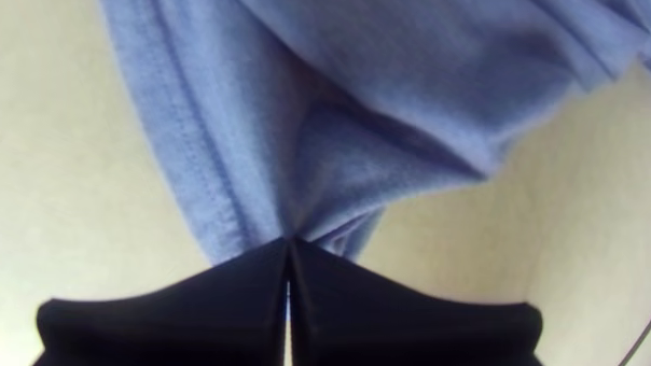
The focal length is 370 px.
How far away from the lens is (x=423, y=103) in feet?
0.471

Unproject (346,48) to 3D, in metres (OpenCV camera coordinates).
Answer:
(0.009, -0.051, 0.136)

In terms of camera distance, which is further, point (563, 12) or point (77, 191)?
point (563, 12)

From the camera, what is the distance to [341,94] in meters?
0.140

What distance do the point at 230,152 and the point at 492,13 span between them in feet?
0.442

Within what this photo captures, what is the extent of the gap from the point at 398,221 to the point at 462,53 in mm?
78

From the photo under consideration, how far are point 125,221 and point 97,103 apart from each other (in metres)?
0.046

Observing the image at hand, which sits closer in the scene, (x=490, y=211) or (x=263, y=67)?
(x=263, y=67)

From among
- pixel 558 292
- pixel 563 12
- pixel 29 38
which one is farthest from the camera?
pixel 558 292

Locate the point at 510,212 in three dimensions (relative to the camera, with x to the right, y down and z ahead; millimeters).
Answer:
(90, 16, 165)

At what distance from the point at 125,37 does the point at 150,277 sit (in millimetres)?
92

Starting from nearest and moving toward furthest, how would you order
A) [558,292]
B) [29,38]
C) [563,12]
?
[29,38]
[563,12]
[558,292]

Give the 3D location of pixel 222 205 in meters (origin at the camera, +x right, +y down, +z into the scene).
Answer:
(-0.037, 0.008, 0.132)

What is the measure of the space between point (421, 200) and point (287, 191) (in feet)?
0.187

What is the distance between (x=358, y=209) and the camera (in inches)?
5.56

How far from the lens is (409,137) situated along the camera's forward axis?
0.482 feet

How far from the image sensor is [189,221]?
0.130 m

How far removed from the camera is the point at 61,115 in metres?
0.113

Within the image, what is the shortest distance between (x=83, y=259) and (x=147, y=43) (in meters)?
0.088

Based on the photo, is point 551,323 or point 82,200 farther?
point 551,323

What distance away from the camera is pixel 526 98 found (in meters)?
0.155

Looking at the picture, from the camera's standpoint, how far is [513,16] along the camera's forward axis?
0.153 meters

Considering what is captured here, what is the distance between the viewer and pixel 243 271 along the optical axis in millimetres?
75
